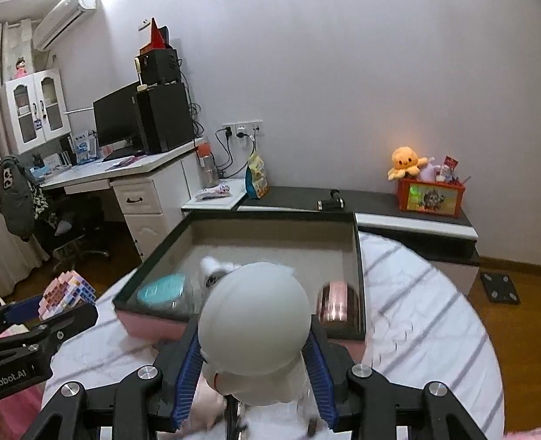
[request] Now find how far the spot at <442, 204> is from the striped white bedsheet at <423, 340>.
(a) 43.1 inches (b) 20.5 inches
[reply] (a) 43.1 inches
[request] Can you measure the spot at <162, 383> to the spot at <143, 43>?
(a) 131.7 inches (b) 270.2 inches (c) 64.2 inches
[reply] (c) 64.2 inches
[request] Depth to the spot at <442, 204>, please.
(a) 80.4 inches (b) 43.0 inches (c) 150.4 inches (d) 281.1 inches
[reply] (b) 43.0 inches
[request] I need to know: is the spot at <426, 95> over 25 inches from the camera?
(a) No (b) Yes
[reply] (b) Yes
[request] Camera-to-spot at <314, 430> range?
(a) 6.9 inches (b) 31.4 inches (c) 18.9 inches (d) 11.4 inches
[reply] (a) 6.9 inches
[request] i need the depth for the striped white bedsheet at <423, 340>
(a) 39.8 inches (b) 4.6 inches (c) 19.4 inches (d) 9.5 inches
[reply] (d) 9.5 inches
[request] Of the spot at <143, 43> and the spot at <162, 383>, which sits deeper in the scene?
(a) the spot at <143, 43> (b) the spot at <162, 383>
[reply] (a) the spot at <143, 43>
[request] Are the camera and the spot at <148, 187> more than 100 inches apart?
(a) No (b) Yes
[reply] (a) No
